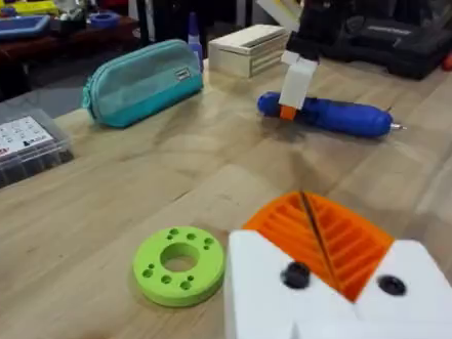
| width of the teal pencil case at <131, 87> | 102 millimetres |
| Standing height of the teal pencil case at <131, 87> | 89 millimetres |
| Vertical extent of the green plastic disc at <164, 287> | 22 millimetres |
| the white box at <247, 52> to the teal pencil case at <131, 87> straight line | 265 millimetres |
